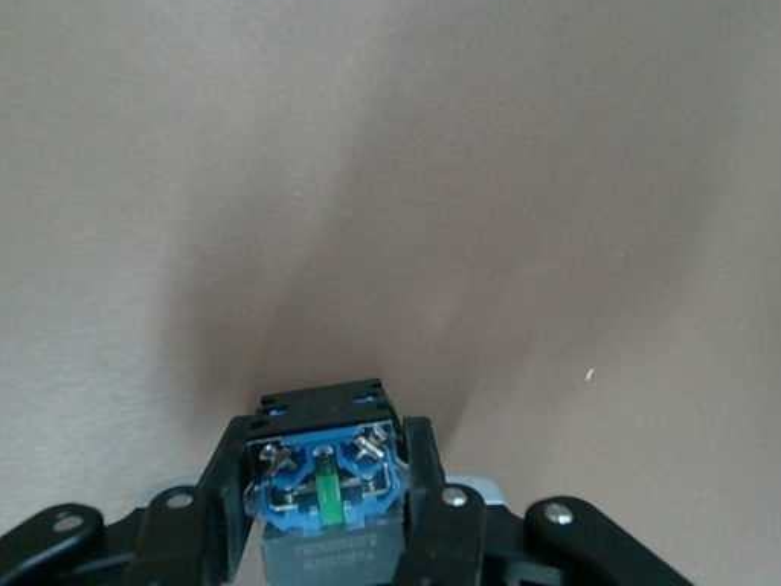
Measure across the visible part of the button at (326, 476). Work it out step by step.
Real size: about 1.7 cm
Edge pixels: (322, 445), (333, 526)
Size in the image = sqrt((333 - 322)^2 + (526 - 445)^2) = 82 px
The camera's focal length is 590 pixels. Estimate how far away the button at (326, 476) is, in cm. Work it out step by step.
Distance from the camera = focal length * real size / size in the image = 590 * 1.7 / 82 = 12.2 cm
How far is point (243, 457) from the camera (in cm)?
13.9
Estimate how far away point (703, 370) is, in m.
0.172
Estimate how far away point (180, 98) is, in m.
0.149
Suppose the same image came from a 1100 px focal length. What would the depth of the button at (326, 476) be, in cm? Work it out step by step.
Distance from the camera = focal length * real size / size in the image = 1100 * 1.7 / 82 = 22.8 cm
